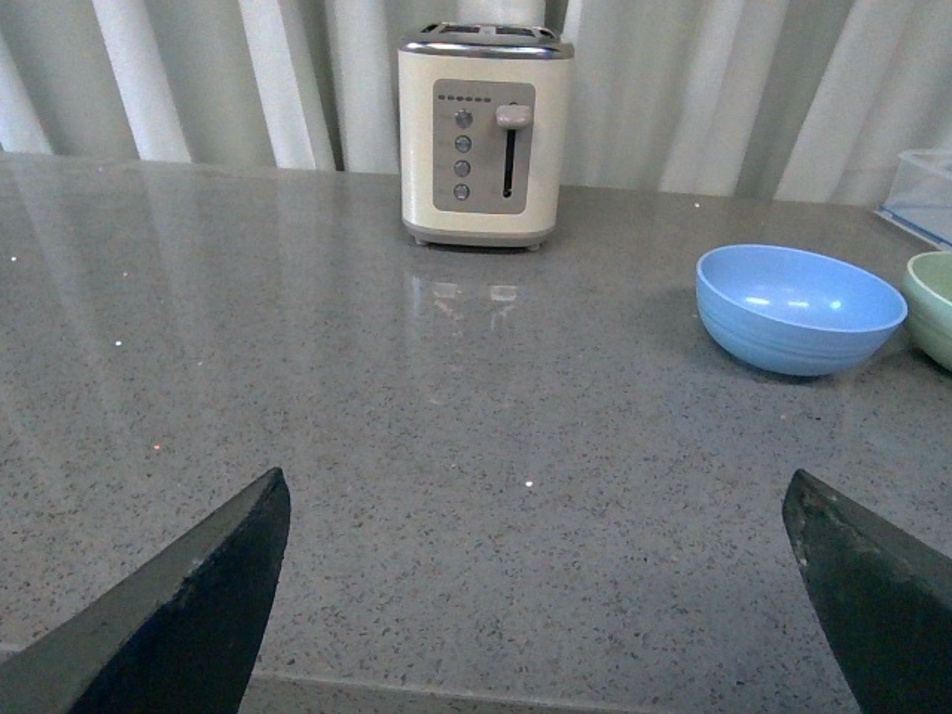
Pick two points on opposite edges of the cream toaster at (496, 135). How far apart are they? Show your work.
Actual size ≈ 14.2 cm
Edges: (400, 131), (564, 138)
Apparent size = √((564 − 400)² + (138 − 131)²) = 164 px
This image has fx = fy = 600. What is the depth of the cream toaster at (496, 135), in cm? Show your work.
Distance from the camera = focal length × actual size ÷ apparent size = 600 × 14.2 ÷ 164 = 52.0 cm
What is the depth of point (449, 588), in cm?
25.6
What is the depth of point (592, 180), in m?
0.78
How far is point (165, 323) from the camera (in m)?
0.44
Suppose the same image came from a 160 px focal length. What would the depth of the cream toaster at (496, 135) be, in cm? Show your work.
Distance from the camera = focal length × actual size ÷ apparent size = 160 × 14.2 ÷ 164 = 13.9 cm
